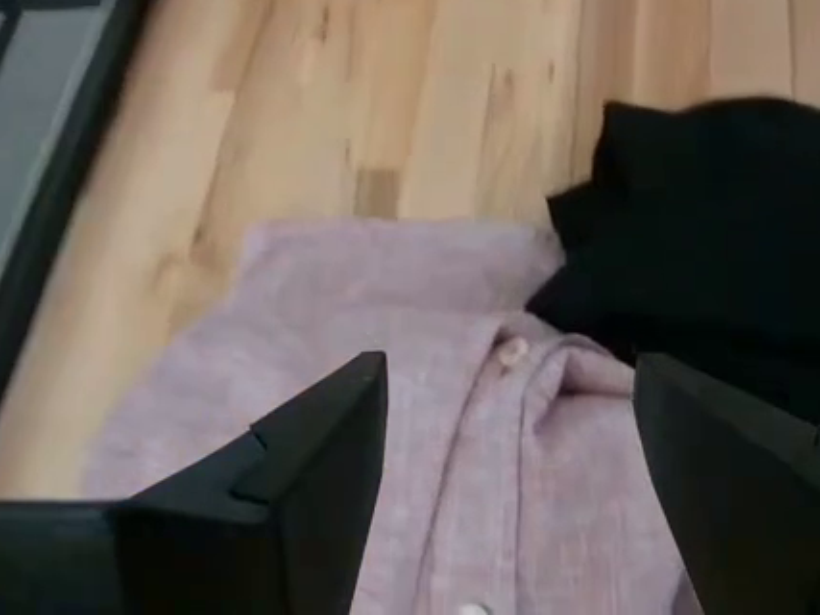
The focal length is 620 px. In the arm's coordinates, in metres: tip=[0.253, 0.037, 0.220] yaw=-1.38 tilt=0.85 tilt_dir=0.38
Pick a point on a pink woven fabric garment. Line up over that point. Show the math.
Pink woven fabric garment: at (517, 529)
Where the gripper would land: (565, 492)
Gap right in the image ≈ -0.019 m
Gap up in the image ≈ -0.012 m
Image right, in the arm's axes = (cos(yaw), sin(yaw)) = (cos(-1.38), sin(-1.38)) = (0.190, -0.982)
Image up, in the arm's axes = (-sin(yaw), cos(yaw)) = (0.982, 0.190)
Move = gap right * image right + gap up * image up = -0.019 * (0.190, -0.982) + (-0.012) * (0.982, 0.190) = (-0.015, 0.016) m
New position = tip + move = (0.253, 0.037) + (-0.015, 0.016) = (0.238, 0.053) m
Length of the move = sqrt((-0.015)^2 + 0.016^2) = 0.022 m
Lined up before the move (within 0.02 m)? 0.022 >= 0.02, so no
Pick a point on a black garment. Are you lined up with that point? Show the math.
Black garment: at (817, 248)
Where the gripper would land: (565, 492)
Gap right in the image ≈ 0.106 m
Gap up in the image ≈ 0.088 m
Image right, in the arm's axes = (cos(yaw), sin(yaw)) = (cos(-1.38), sin(-1.38)) = (0.190, -0.982)
Image up, in the arm's axes = (-sin(yaw), cos(yaw)) = (0.982, 0.190)
Move = gap right * image right + gap up * image up = 0.106 * (0.190, -0.982) + 0.088 * (0.982, 0.190) = (0.107, -0.087) m
New position = tip + move = (0.253, 0.037) + (0.107, -0.087) = (0.360, -0.050) m
Length of the move = sqrt(0.107^2 + (-0.087)^2) = 0.138 m
Lined up (within 0.02 m)? 0.138 >= 0.02, so no
